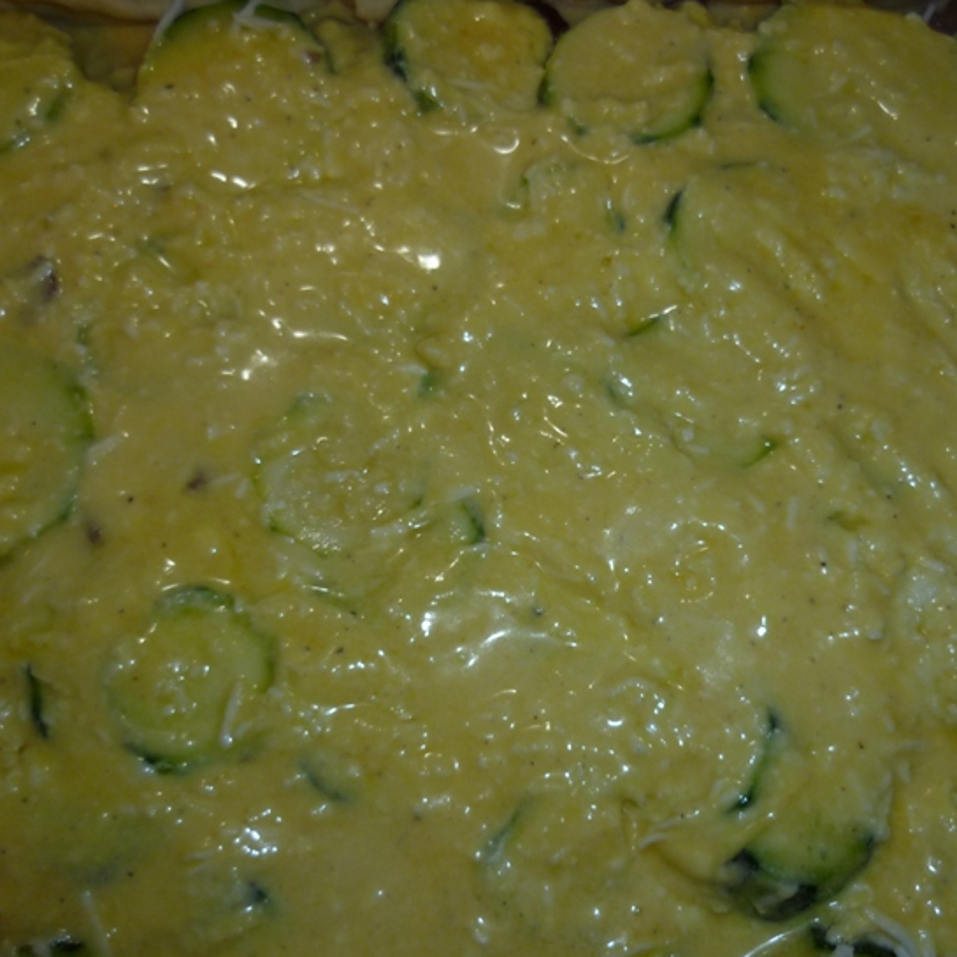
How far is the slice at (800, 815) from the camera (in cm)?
28.3
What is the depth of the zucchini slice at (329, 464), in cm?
30.5
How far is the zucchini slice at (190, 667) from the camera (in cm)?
29.0
